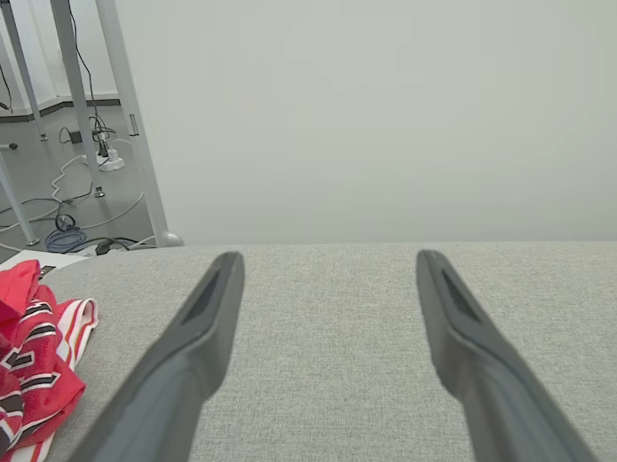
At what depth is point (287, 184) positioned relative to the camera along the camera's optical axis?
27.96 inches

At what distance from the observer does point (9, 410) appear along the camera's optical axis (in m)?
0.240

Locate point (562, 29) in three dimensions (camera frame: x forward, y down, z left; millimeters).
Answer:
(559, -265, -333)

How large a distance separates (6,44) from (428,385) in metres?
2.956

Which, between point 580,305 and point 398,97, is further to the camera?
point 398,97

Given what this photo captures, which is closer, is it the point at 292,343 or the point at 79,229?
the point at 292,343

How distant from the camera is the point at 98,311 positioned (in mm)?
383

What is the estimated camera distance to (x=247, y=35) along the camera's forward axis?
602 mm

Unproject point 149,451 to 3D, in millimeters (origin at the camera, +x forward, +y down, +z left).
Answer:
(61, 32, 23)

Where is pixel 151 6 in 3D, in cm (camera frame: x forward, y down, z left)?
(59.7, -31.1, 21.7)

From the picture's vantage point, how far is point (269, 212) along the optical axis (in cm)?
74.0

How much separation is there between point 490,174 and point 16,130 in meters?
2.806

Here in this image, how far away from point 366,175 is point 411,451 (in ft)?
1.611

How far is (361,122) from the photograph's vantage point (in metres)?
0.647

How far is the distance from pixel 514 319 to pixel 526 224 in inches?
16.51

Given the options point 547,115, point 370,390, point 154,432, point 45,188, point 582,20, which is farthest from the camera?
point 45,188

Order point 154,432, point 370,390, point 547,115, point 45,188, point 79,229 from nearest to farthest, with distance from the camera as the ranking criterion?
point 154,432 → point 370,390 → point 547,115 → point 79,229 → point 45,188

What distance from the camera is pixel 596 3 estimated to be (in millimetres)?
540

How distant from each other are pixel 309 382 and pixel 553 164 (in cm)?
55.1

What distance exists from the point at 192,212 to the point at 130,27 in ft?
0.979

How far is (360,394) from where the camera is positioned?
0.944 ft

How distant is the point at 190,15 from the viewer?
1.961 feet
